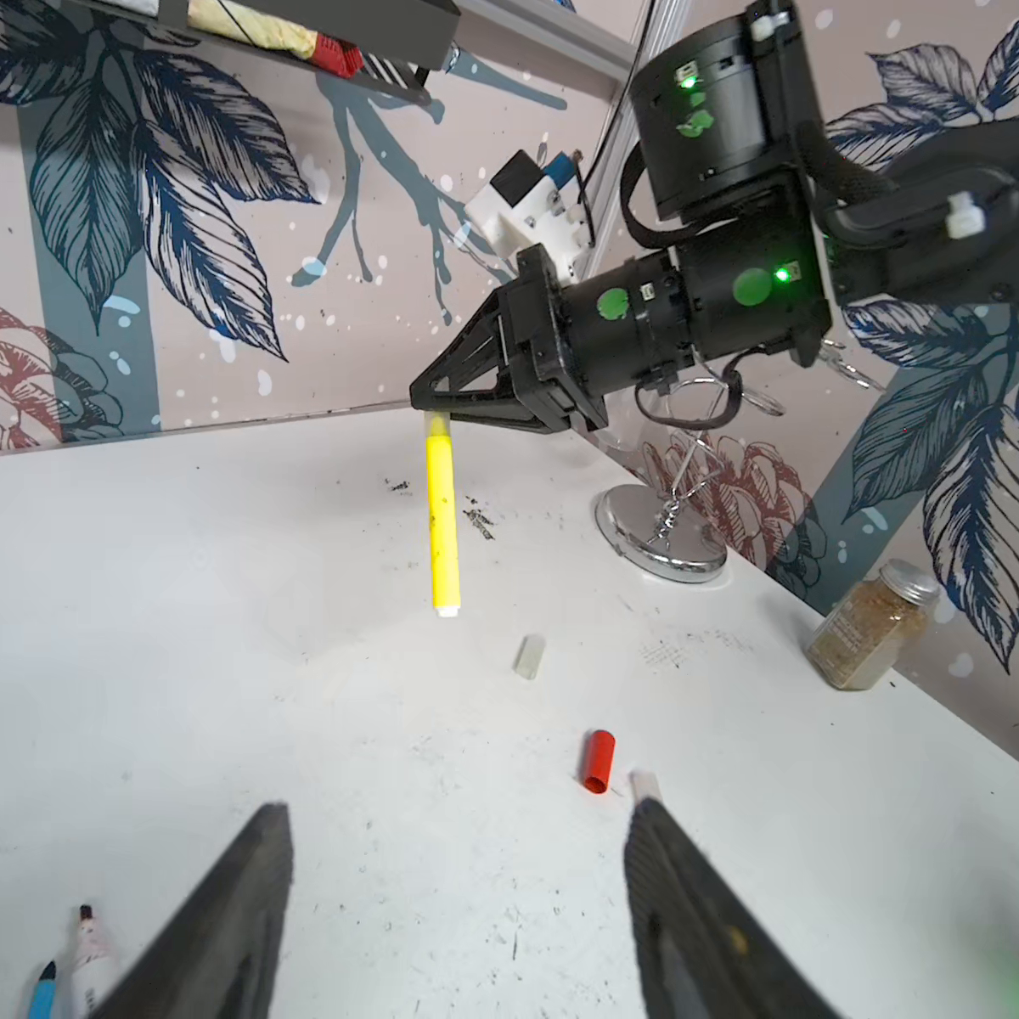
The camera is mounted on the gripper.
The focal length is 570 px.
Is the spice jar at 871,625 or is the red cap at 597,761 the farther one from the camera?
the spice jar

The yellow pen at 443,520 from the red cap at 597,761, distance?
19.1 centimetres

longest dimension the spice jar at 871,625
12.1 centimetres

